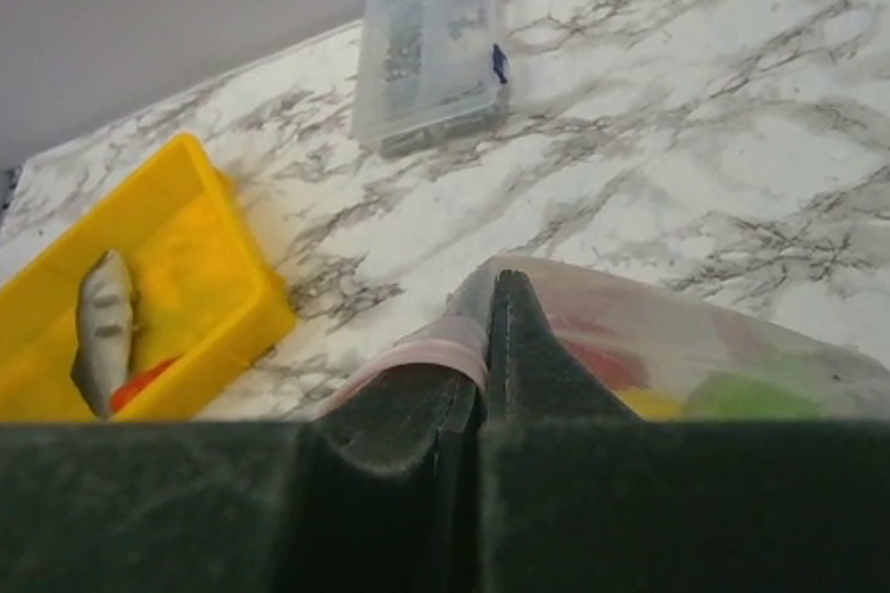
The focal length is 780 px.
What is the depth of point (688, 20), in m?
0.639
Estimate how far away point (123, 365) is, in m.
0.669
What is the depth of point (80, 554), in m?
0.031
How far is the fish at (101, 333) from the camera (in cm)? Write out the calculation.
Actual size ~ 4.9 cm
Opposite edges: (78, 331), (131, 336)
Apparent size = sqrt((131 - 78)**2 + (336 - 331)**2) = 53 px
Depth = focal length * actual size / apparent size = 780 * 4.9 / 53 = 72.1 cm
